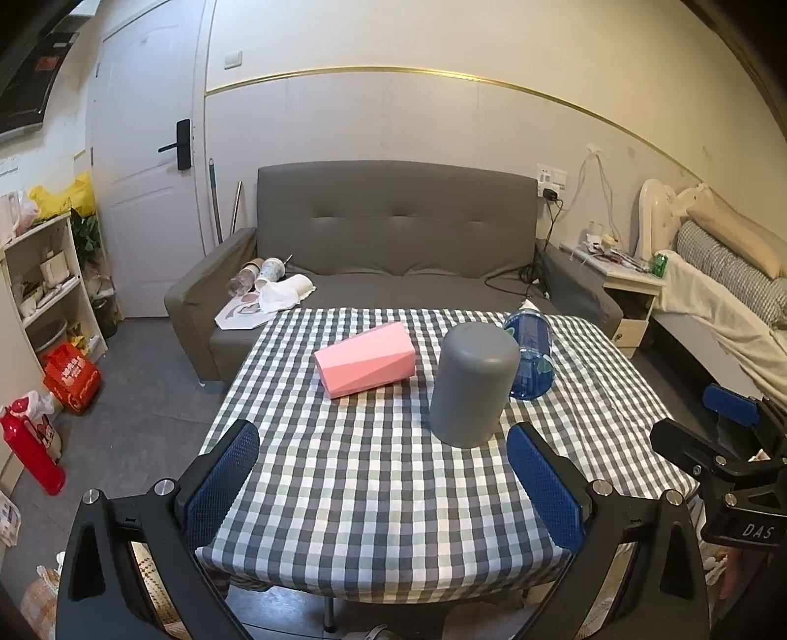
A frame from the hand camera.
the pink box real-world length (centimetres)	9.8
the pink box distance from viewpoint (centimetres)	30.1
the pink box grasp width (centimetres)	5.8
